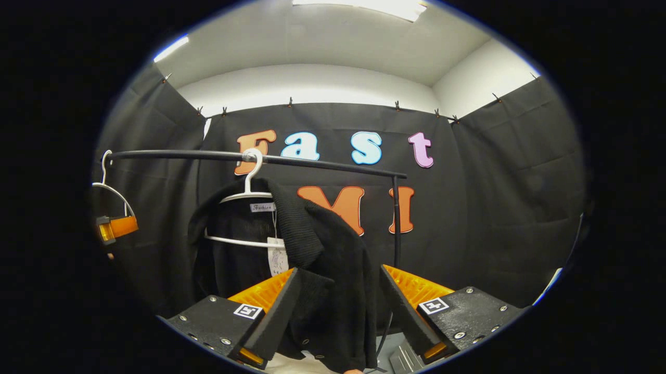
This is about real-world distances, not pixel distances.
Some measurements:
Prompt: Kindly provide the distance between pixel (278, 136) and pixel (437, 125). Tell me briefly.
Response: Just about 1.305 m.

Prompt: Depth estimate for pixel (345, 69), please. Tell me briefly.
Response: Around 1.924 m.

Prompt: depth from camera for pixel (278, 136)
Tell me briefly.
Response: About 1.050 m from the camera.

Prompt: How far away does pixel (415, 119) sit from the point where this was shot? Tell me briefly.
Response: That's 1.135 m.

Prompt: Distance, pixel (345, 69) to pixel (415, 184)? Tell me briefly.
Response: My estimate is 2.324 m.

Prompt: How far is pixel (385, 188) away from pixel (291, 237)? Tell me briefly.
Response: 0.879 m or so.

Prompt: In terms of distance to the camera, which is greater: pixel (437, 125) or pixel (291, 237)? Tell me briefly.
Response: Pixel (437, 125) is deeper.

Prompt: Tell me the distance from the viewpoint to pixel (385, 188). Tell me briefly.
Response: 1.001 m, roughly.

